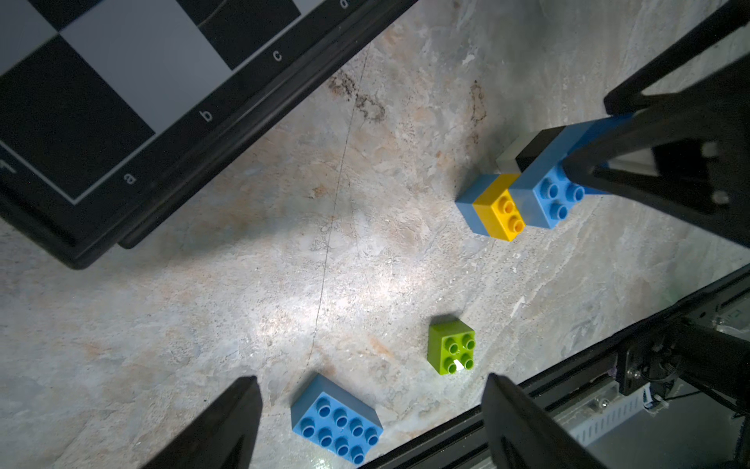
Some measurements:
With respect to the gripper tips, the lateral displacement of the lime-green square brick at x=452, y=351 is 6 centimetres to the right.
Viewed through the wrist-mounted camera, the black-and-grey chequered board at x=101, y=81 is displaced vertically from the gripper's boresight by 9 centimetres up.
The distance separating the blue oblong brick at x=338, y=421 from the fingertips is 11 centimetres.
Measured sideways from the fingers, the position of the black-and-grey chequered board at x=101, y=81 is 10 centimetres to the left.
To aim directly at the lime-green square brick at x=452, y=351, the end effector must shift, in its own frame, down.
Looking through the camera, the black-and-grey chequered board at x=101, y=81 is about 10 centimetres away.
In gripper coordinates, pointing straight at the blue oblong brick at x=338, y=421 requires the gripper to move down.
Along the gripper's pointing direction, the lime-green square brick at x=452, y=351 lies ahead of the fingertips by 8 centimetres.
